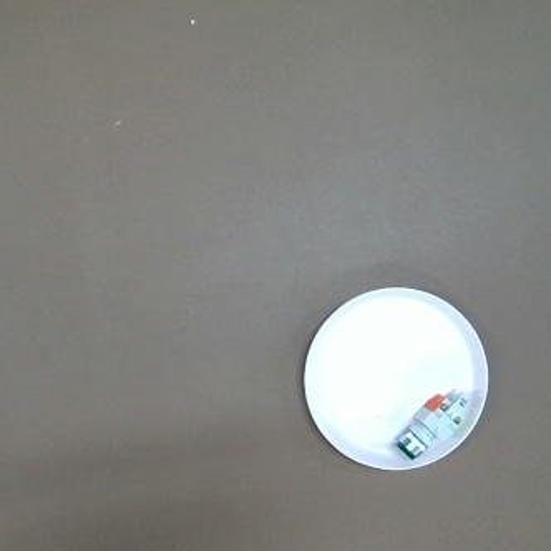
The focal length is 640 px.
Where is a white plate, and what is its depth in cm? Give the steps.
Position in the image: (397, 346)
Edges: (304, 378), (487, 378)
Span in pixels = 487 − 304 = 183 px
True span ≈ 18.4 cm
Depth = focal length × true span / span in pixels = 640 × 18.4 / 183 = 64.3 cm
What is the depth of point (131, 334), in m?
0.675
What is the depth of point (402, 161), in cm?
65.7
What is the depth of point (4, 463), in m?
0.686
